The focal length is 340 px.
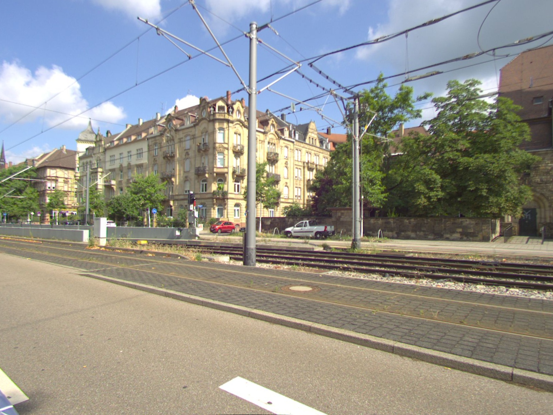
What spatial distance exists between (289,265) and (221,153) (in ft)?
134

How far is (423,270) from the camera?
35.4 feet

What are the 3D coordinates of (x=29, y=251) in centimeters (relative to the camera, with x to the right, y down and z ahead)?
(-1090, 190, 1444)

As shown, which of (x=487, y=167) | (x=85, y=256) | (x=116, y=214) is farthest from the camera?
(x=116, y=214)

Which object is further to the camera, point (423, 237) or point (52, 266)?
point (423, 237)

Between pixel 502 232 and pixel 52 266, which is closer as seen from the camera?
pixel 52 266

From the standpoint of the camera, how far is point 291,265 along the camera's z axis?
12.0 meters

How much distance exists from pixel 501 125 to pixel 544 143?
7259 mm

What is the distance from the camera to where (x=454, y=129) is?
30.0 meters

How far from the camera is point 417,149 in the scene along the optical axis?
90.1 feet

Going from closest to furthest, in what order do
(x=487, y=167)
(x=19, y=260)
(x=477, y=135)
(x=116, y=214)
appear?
1. (x=19, y=260)
2. (x=487, y=167)
3. (x=477, y=135)
4. (x=116, y=214)

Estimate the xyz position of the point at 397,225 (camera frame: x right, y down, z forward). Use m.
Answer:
(9.87, 1.44, 29.01)

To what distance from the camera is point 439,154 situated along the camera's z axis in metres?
27.0

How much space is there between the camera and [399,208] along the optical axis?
145 ft

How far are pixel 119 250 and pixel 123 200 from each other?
45.2 meters

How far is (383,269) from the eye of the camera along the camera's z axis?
11.1m

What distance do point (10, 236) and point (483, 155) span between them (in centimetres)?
3602

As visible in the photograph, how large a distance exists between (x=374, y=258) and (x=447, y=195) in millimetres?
14655

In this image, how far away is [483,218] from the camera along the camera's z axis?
25.5m

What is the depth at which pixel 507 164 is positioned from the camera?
2433 cm

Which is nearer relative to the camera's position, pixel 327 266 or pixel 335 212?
pixel 327 266

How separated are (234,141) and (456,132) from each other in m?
33.0

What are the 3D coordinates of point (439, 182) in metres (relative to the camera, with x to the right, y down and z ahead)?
(12.17, -1.85, 26.95)
